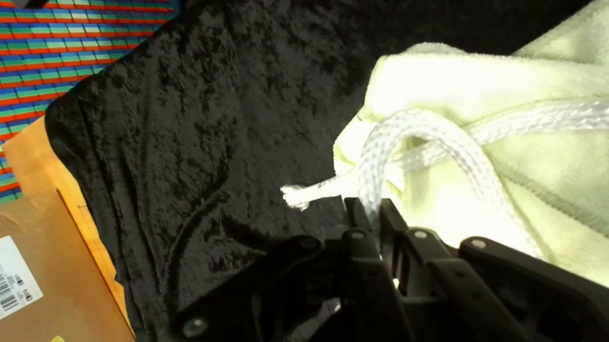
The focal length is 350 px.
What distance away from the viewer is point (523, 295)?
0.10 m

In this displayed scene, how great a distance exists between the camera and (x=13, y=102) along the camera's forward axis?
0.91m

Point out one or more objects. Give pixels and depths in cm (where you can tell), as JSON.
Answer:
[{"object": "white rope", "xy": [414, 122]}, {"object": "pale green cloth", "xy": [452, 78], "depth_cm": 17.5}, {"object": "cardboard box", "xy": [62, 270], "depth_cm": 55.1}]

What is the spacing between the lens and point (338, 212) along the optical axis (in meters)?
0.27

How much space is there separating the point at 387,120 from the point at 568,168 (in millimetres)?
82

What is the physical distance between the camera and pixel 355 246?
0.12 metres

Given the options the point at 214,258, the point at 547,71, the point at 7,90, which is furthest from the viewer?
the point at 7,90

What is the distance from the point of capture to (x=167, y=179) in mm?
387

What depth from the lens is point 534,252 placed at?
0.530ft

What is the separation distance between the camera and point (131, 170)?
423 mm

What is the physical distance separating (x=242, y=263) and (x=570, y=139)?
0.966ft

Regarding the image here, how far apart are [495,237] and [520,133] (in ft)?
0.17

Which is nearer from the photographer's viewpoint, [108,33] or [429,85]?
[429,85]

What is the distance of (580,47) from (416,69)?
0.228 ft

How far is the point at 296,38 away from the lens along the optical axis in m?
0.24

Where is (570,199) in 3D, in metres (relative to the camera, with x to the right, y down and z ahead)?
(0.118, 0.012, 0.156)

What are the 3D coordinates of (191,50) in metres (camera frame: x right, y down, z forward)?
(-0.100, -0.107, 0.304)

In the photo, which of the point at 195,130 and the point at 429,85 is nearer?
the point at 429,85
